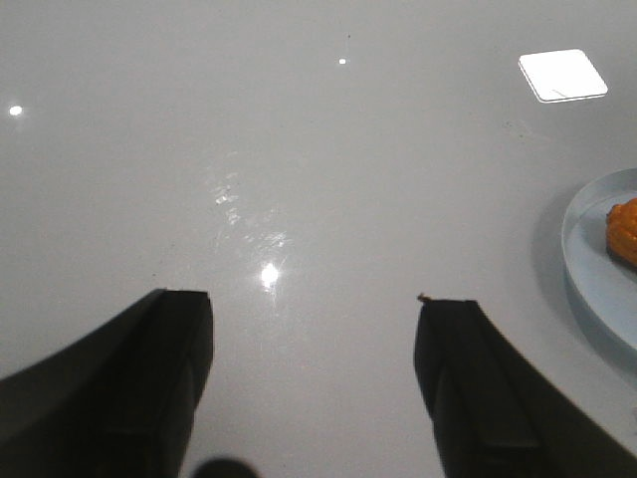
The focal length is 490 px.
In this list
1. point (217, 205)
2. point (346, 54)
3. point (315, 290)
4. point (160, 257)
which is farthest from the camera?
point (346, 54)

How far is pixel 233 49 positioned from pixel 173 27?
0.09m

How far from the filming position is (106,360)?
3.21 inches

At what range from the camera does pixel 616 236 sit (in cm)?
37.1

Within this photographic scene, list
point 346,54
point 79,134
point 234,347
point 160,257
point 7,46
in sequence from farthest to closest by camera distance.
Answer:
point 7,46, point 346,54, point 79,134, point 160,257, point 234,347

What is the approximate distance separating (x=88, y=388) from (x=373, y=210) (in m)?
0.36

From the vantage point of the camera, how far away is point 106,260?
0.40m

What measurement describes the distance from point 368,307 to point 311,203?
10.9 cm

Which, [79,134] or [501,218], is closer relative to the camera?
[501,218]

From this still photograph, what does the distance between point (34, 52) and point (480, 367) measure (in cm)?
64.9

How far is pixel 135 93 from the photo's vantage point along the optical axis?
0.53 metres

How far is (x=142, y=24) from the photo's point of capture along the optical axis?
604 millimetres

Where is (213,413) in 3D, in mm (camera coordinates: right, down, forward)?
(-70, 130, 326)

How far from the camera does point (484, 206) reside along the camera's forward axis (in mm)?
418

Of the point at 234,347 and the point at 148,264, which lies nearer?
the point at 234,347

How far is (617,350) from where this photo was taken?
340mm

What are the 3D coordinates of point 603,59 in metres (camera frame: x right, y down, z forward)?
(0.304, -0.168, 0.525)

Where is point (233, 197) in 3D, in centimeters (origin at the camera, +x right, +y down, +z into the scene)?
(-7.7, -1.7, 43.5)

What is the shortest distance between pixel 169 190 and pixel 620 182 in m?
0.39

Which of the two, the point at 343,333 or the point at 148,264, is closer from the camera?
the point at 343,333

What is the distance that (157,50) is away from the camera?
1.872ft

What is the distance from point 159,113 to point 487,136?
328 mm

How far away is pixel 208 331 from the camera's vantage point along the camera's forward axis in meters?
0.11
